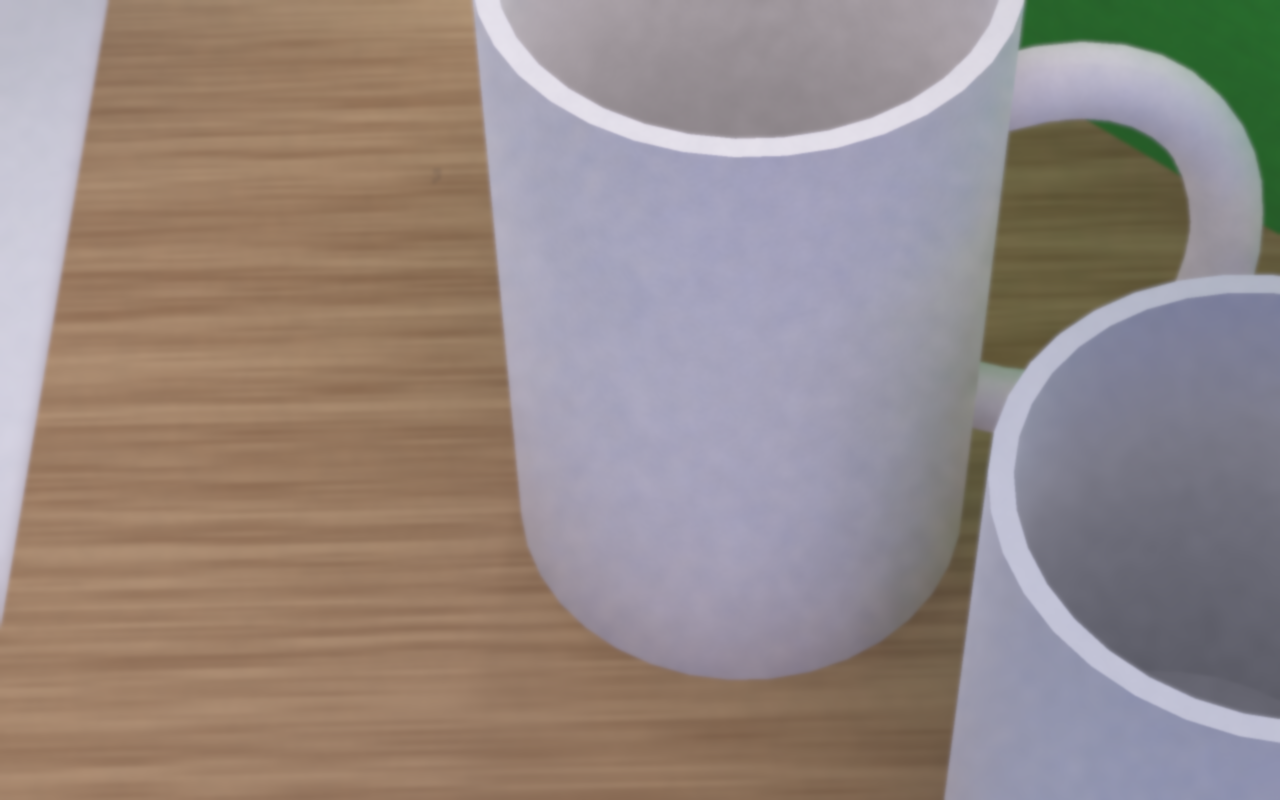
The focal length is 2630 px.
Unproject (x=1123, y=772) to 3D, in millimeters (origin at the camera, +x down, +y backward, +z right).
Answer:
(43, -301, 55)

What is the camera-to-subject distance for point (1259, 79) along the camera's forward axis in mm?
433

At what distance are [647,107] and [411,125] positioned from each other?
0.091 metres

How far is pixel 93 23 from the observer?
1.620 feet

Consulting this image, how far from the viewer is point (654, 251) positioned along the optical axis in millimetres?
326

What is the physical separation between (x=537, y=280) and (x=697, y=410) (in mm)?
27

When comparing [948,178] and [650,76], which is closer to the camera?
[948,178]

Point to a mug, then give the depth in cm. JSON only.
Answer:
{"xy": [778, 295], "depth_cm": 32.9}

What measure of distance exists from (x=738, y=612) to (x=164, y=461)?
0.338 ft

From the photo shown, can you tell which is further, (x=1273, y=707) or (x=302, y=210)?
(x=302, y=210)

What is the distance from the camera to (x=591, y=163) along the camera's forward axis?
319 mm

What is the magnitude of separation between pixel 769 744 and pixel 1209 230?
0.327 feet

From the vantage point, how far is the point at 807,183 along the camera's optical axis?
0.314 m

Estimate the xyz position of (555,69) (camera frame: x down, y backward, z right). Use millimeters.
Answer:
(-47, -372, -12)

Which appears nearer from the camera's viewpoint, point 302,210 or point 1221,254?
point 1221,254

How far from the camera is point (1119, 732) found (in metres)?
0.296

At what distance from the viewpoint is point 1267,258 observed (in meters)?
0.449

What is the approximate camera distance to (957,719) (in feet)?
1.141
